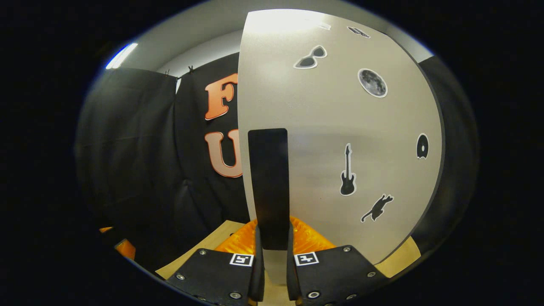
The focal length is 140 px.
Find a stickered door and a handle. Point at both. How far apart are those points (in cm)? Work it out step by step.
Stickered door: pixel (361, 123), depth ~ 13.5 cm
Handle: pixel (268, 182), depth ~ 12.0 cm
Difference across the image ~ 13.2 cm
Depth difference = 13.5 - 12.0 = 1.5 cm
Straight-line distance = sqrt(difference across the image**2 + depth difference**2) = sqrt(13.2**2 + 1.5**2) = 13.3 cm
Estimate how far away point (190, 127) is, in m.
0.66
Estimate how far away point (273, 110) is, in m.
0.15
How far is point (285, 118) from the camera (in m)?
0.15
